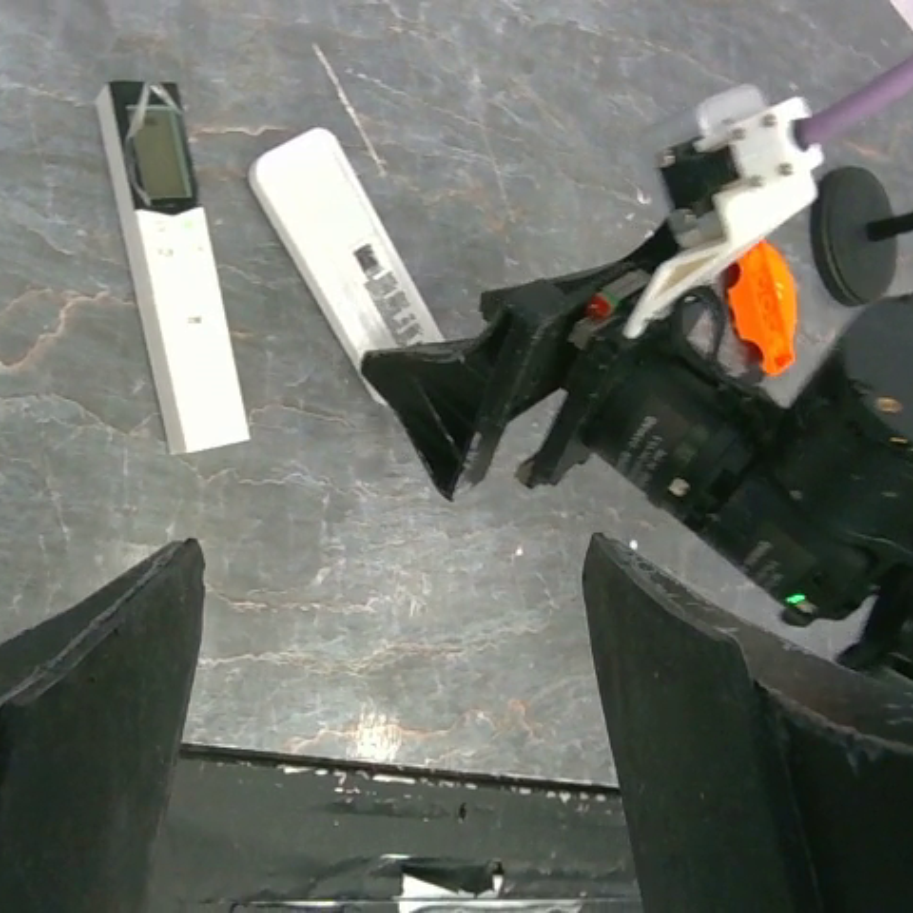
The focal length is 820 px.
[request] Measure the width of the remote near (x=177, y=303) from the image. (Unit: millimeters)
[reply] 33 millimetres
